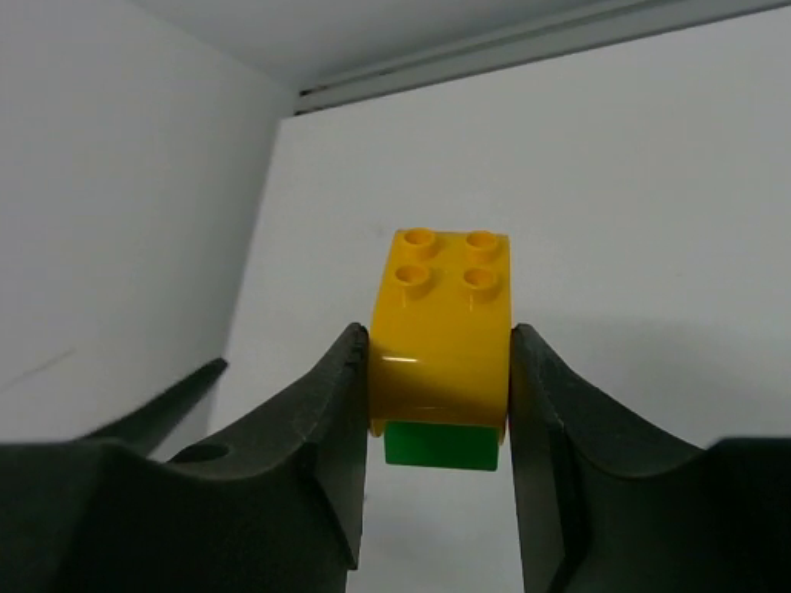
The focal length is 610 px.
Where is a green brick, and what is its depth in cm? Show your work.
Pixel: (429, 446)
Opposite edges: (384, 442), (497, 449)
Size in pixels = sqrt((497 - 384)^2 + (449 - 442)^2) = 113 px
Actual size: about 2.7 cm
Depth = focal length * actual size / size in pixels = 610 * 2.7 / 113 = 14.6 cm
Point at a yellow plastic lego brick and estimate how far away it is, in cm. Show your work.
Pixel: (443, 317)
Opposite edges: (370, 331), (508, 335)
Size in pixels = sqrt((508 - 370)^2 + (335 - 331)^2) = 138 px
Actual size: about 3.1 cm
Depth = focal length * actual size / size in pixels = 610 * 3.1 / 138 = 13.7 cm
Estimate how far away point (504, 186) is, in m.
0.508
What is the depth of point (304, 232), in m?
0.674
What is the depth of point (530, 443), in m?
0.102
